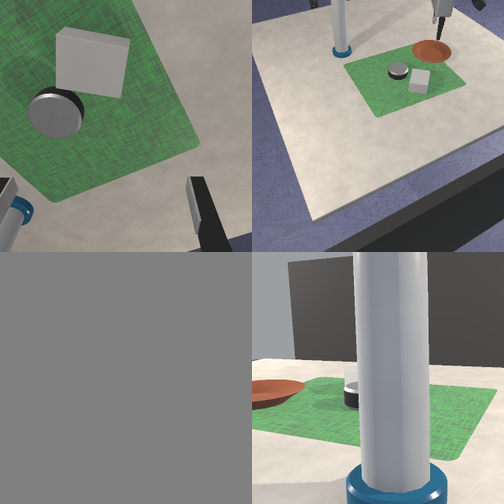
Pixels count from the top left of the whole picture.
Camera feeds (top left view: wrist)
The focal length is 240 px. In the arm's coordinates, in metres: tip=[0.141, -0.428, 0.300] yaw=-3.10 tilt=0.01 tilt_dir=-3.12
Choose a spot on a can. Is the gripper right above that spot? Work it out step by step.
Can: pixel (55, 113)
Where the gripper would land: (120, 54)
Gap right in the picture ≈ -0.105 m
Gap up in the picture ≈ -0.095 m
Picture right, in the arm's axes = (cos(yaw), sin(yaw)) = (cos(-3.10), sin(-3.10)) = (-0.999, -0.042)
Picture up, in the arm's axes = (-sin(yaw), cos(yaw)) = (0.042, -0.999)
Move = gap right × picture right + gap up × picture up = -0.105 × (-0.999, -0.042) + (-0.095) × (0.042, -0.999) = (0.101, 0.099) m
Goal = tip + move = (0.141, -0.428) + (0.101, 0.099) = (0.242, -0.329) m
Distance to move = √(0.101² + 0.099²) = 0.141 m
Lined up (within 0.02 m)? 0.141 ≥ 0.02, so no
